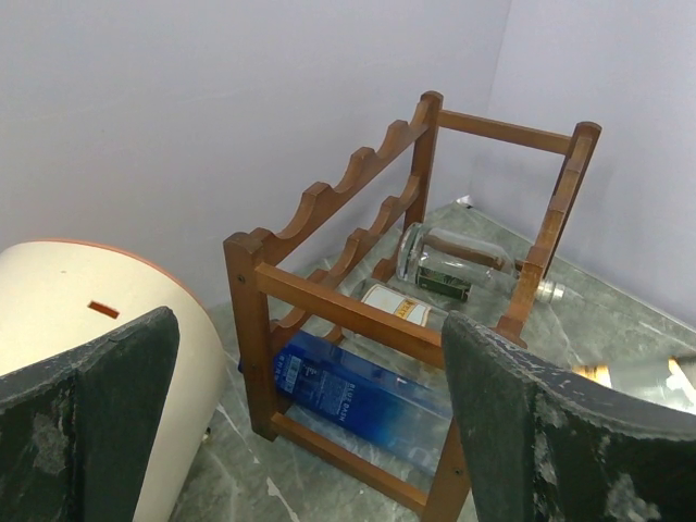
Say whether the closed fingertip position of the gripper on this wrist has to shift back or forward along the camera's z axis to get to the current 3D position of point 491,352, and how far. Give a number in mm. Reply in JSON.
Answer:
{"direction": "back", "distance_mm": 42}

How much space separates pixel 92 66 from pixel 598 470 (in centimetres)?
52.8

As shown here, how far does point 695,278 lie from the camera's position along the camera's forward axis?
0.71 meters

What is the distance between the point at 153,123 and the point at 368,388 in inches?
14.60

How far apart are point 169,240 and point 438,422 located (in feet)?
1.30

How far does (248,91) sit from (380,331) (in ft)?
1.23

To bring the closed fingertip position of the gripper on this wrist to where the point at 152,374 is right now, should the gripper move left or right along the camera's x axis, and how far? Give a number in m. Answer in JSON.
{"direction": "left", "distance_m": 0.040}

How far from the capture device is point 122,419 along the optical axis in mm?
106

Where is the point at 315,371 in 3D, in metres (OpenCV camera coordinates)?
(-0.034, 0.116, 0.493)

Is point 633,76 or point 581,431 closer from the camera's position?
point 581,431

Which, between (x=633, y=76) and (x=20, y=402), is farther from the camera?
(x=633, y=76)

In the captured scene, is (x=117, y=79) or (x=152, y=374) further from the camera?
(x=117, y=79)

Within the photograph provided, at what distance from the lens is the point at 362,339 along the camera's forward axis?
63.2 cm

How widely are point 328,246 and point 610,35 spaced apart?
0.52 metres

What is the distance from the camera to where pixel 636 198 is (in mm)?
737

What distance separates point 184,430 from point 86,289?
0.446ft

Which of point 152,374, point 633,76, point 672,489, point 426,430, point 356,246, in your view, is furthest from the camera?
point 633,76

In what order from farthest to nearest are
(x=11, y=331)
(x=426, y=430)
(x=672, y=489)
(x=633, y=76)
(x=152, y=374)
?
1. (x=633, y=76)
2. (x=426, y=430)
3. (x=11, y=331)
4. (x=152, y=374)
5. (x=672, y=489)

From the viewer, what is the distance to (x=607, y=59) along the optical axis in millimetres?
701

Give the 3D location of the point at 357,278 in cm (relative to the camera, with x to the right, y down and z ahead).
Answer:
(1.4, 2.9, 75.1)

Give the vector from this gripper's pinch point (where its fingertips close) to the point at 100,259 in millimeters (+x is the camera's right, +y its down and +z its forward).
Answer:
(-186, -20, 217)

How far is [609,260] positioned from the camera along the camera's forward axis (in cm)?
80.5

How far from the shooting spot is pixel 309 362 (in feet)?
1.63

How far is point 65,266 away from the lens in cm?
35.4

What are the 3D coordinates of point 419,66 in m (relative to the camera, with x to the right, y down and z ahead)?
(0.109, -0.298, 0.726)

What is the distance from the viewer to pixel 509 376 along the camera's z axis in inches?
3.75

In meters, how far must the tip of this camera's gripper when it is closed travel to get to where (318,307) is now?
0.20
